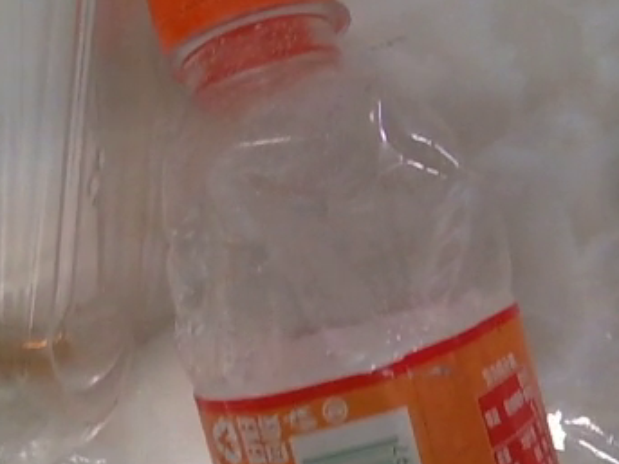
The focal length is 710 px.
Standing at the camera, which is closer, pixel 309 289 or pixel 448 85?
pixel 309 289

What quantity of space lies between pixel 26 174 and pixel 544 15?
112mm

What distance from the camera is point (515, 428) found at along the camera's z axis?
0.097 meters

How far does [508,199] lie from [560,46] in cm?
3.3

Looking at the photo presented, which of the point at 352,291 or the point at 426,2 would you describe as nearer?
the point at 352,291

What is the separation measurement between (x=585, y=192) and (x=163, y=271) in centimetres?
9.0

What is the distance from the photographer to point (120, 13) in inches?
5.95

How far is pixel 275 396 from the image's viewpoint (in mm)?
92

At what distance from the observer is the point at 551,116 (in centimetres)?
14.7

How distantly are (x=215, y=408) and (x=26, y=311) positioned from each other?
0.073 m

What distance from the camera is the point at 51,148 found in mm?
152

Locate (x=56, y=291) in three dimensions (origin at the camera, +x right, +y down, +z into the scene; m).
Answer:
(-0.053, 0.013, 0.153)

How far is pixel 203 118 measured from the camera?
11.5 cm

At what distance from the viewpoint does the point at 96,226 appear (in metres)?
0.152

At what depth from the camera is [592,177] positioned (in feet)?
0.480

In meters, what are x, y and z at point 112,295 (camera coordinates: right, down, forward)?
(-0.041, 0.014, 0.152)

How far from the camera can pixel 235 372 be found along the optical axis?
96 mm

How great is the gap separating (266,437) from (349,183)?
3.7cm

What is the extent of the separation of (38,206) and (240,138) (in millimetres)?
65

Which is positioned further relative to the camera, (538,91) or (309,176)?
(538,91)

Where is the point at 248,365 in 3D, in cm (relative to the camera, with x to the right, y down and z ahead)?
(-0.8, 1.8, 9.6)
